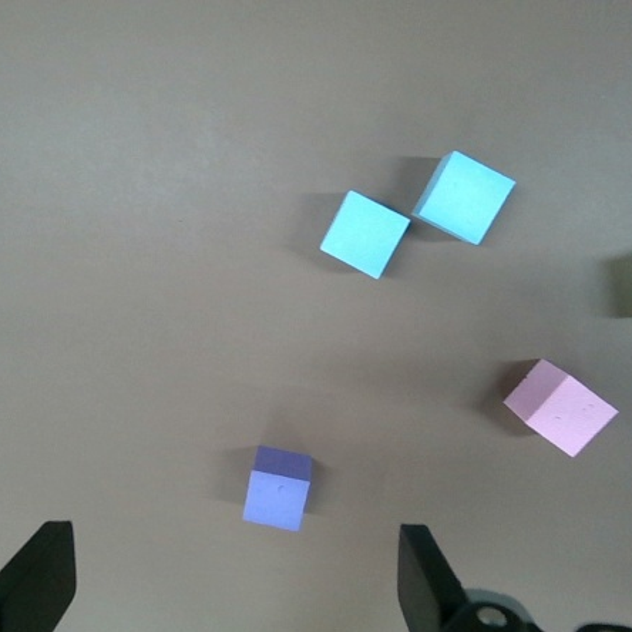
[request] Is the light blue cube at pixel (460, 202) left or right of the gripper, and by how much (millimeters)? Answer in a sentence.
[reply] It comes to 177 millimeters right.
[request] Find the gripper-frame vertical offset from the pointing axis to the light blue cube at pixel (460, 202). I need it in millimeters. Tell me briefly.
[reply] Around 161 millimeters up, I think.
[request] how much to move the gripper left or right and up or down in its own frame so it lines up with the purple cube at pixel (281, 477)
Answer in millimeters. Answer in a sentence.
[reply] The gripper should go 20 millimeters right and 105 millimeters down.
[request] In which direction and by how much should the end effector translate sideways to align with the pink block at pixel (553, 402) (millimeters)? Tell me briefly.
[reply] Just about 275 millimeters right.
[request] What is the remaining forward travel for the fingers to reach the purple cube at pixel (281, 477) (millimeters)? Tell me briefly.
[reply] Estimated 391 millimeters.
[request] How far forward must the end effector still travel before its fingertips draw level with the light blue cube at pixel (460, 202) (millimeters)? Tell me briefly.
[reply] About 337 millimeters, forward only.
